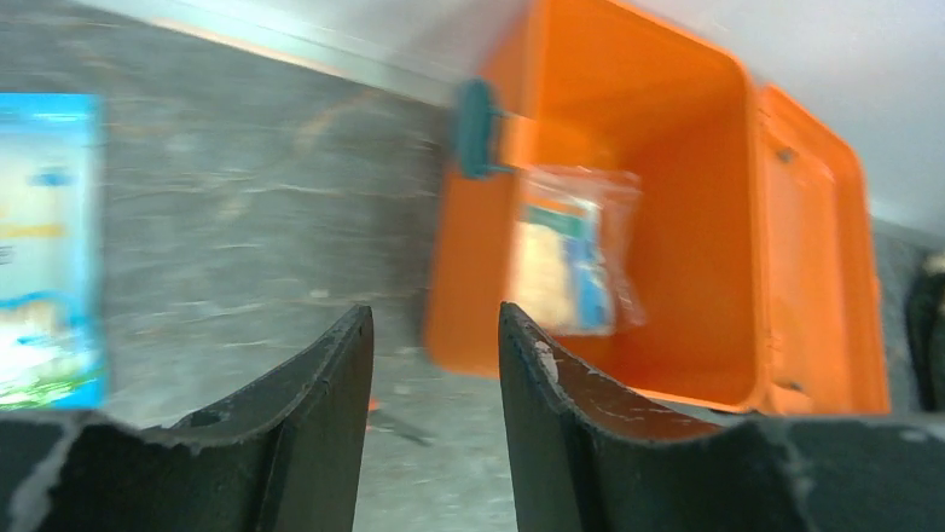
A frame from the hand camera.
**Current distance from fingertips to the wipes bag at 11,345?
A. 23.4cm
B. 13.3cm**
A.

